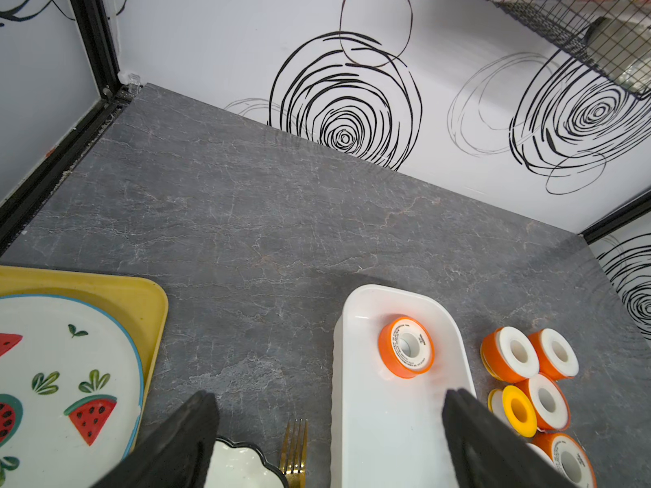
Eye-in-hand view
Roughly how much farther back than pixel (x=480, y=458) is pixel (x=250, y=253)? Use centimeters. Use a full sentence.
The additional distance from the camera to pixel (x=250, y=253), beyond pixel (x=480, y=458), is 31.1 cm.
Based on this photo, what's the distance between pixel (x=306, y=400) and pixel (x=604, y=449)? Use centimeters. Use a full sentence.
The Euclidean distance from pixel (x=306, y=400) to pixel (x=604, y=449) measures 48.0 cm.
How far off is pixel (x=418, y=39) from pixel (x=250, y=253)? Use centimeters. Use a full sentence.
The 3D distance between pixel (x=250, y=253) and pixel (x=418, y=39) comes to 43.4 cm.
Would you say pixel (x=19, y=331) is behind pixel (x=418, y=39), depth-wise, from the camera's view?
no
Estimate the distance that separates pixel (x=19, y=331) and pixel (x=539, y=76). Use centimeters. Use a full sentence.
Measured in 3D, the distance from pixel (x=19, y=331) to pixel (x=539, y=76) is 80.2 cm.
